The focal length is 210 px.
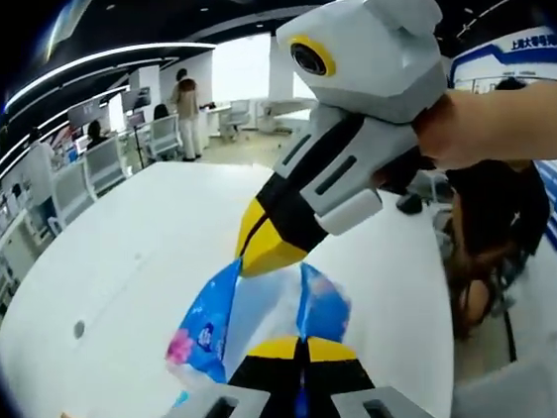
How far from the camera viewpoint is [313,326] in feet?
0.348

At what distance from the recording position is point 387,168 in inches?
3.37

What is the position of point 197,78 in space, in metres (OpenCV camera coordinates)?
(-2.183, -3.457, 4.422)

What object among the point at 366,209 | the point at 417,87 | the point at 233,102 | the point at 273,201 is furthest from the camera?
the point at 233,102

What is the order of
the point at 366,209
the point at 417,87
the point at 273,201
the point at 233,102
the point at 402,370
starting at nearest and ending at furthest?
1. the point at 417,87
2. the point at 366,209
3. the point at 273,201
4. the point at 402,370
5. the point at 233,102

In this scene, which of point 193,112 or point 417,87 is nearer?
point 417,87

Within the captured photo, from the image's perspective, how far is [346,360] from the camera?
0.066 metres

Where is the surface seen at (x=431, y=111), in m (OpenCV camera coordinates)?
(0.075, -0.054, 0.078)

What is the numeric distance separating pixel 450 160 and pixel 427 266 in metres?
0.322

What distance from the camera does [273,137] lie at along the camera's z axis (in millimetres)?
4336

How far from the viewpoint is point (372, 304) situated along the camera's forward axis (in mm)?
267

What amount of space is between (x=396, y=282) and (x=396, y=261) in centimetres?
5.6

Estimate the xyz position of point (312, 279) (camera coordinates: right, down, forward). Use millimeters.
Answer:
(22, 46, 128)

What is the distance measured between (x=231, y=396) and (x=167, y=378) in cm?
24.6

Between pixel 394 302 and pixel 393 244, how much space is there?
0.148 m

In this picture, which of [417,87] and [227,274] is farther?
[227,274]

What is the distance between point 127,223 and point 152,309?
1.117 feet

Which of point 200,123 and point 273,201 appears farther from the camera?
point 200,123

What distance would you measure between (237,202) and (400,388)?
1.685 ft

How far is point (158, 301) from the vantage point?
0.928ft

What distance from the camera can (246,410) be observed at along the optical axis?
0.126 ft

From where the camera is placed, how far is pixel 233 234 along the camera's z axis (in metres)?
0.424

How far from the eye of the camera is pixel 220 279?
0.417 ft
